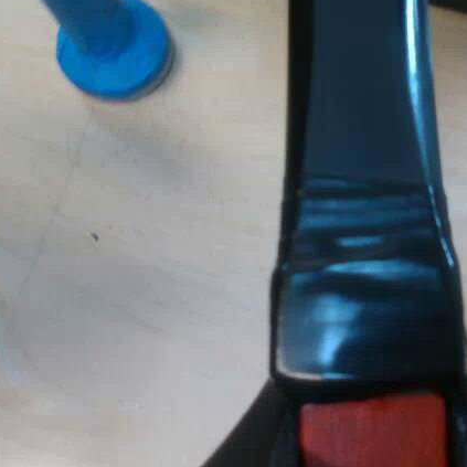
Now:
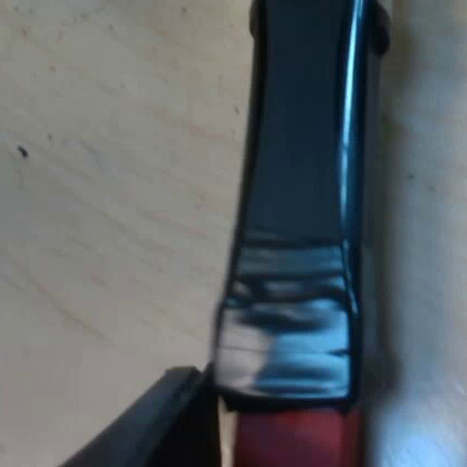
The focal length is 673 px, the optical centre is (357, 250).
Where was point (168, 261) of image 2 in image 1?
[223, 306]
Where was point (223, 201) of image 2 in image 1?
[248, 272]
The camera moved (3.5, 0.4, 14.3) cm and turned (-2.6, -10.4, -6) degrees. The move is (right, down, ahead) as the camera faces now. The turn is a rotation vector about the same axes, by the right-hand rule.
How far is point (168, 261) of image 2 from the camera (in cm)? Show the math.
Match in image 1: (223, 306)
Lens distortion: small
With the camera's turn undone = (223, 306) rotated by (2.6, 10.4, 6) degrees = (343, 267)
Parallax in x = 343 - 168 = 175 px
Pixels from centre = 343 - 357 = -14 px
Depth = (focal length · move right - pixels from centre · move ahead) / parallax = (673 · 3.5 - (-14) · 14.3) / 175 = (2355.5 - (-200.2)) / 175 = 2555.7 / 175 = 14.6 cm
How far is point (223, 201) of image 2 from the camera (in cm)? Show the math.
Match in image 1: (248, 272)
Lens distortion: small
With the camera's turn undone = (248, 272) rotated by (2.6, 10.4, 6) degrees = (371, 236)
Parallax in x = 371 - 223 = 148 px
Pixels from centre = 371 - 357 = 14 px
Depth = (focal length · move right - pixels from centre · move ahead) / parallax = (673 · 3.5 - 14 · 14.3) / 148 = (2355.5 - 200.2) / 148 = 2155.3 / 148 = 14.6 cm
